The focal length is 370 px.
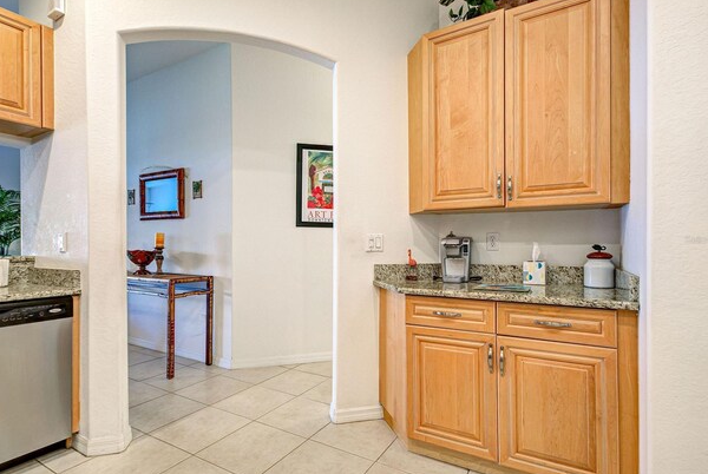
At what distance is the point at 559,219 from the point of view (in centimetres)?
222

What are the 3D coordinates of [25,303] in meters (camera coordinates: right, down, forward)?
(-1.66, 0.34, 1.83)

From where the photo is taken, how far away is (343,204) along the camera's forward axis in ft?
7.78

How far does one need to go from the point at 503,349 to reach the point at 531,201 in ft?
2.62

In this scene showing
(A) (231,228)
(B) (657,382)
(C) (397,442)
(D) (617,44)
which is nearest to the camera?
(B) (657,382)

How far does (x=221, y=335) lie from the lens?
11.1 ft

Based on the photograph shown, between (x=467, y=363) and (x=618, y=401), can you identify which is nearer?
(x=618, y=401)

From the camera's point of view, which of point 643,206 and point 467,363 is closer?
point 643,206

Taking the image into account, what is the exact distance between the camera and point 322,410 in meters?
2.49

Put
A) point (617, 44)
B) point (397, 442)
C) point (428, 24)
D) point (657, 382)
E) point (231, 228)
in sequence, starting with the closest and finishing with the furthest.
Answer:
point (657, 382)
point (617, 44)
point (397, 442)
point (428, 24)
point (231, 228)

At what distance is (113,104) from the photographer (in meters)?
2.01

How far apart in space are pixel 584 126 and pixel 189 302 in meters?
3.48

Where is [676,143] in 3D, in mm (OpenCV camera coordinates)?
(1209, -351, 1400)

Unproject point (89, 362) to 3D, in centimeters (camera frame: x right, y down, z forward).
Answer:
(-143, 68, 195)

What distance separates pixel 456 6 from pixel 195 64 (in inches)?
101

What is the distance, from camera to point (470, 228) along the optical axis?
8.15 feet

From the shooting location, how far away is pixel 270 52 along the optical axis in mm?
3486

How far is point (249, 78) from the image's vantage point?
135 inches

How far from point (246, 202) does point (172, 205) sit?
946 millimetres

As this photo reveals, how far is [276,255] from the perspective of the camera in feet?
11.4

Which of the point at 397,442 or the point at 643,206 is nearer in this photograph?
the point at 643,206

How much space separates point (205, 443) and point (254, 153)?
2.36m

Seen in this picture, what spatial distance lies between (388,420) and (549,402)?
101 cm
